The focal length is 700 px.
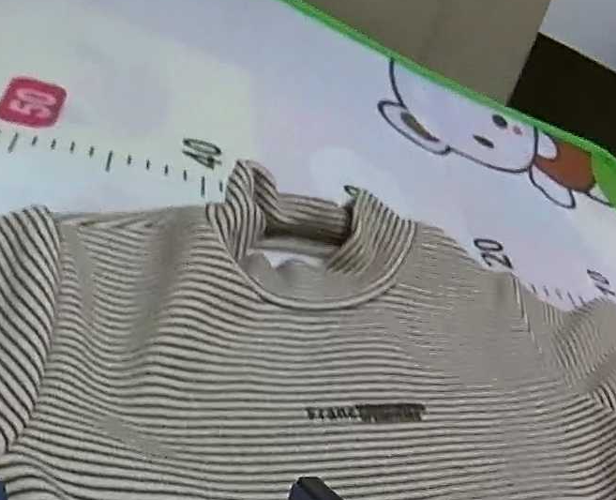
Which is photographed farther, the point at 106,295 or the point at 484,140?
the point at 484,140

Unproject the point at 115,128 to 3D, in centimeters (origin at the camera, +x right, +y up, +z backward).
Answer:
(-10.4, 6.9, -37.5)

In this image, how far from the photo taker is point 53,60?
410 millimetres

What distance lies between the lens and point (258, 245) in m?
0.302

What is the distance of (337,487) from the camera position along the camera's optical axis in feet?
0.723

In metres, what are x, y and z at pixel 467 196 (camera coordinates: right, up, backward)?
(0.119, 0.041, -0.513)

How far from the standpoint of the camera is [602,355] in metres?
0.367

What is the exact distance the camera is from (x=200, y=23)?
0.510 metres

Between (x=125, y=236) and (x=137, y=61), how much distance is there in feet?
0.728

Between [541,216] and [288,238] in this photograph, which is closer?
[288,238]

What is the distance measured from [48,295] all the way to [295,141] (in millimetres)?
257

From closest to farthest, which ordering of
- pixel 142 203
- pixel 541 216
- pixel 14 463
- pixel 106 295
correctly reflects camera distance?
pixel 14 463, pixel 106 295, pixel 142 203, pixel 541 216

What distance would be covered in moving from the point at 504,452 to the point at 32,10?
39.1 cm

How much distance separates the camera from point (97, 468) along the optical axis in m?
0.186

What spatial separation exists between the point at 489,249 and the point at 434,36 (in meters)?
0.320

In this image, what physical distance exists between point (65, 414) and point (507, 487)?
0.565 feet

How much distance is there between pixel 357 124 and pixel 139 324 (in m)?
0.323

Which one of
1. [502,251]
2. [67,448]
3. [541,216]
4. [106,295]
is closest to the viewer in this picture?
[67,448]

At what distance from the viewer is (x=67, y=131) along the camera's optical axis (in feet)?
1.158

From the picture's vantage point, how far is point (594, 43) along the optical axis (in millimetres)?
938

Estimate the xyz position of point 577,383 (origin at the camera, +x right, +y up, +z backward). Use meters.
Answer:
(0.143, -0.064, -0.345)

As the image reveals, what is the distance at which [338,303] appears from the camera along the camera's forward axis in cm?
29.9
